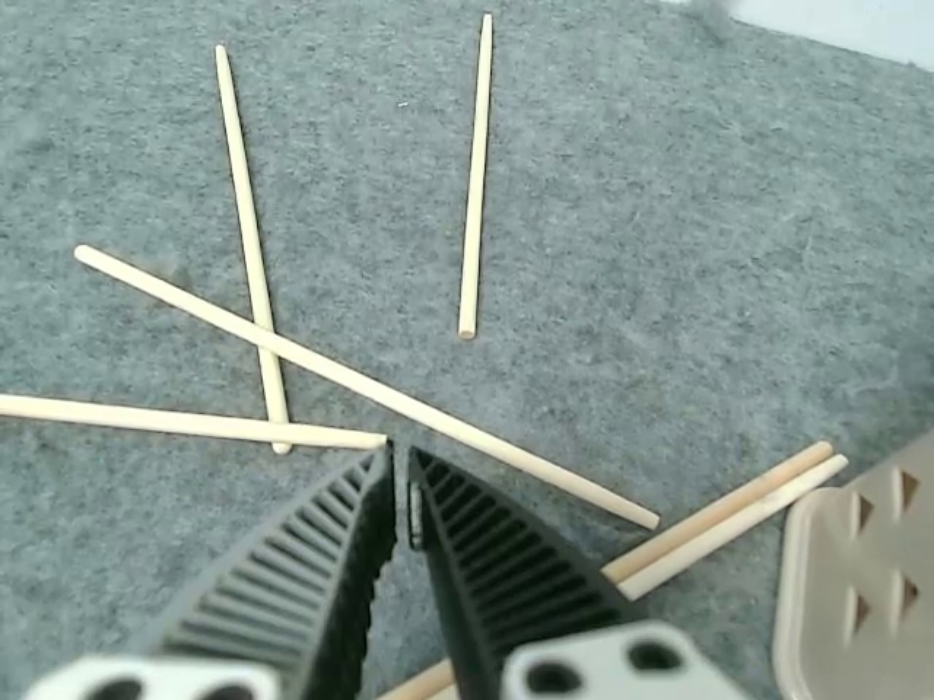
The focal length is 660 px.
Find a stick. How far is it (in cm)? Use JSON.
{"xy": [212, 314], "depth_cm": 20.8}
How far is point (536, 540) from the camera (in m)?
0.10
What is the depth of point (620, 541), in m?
0.19
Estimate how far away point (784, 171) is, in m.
0.29
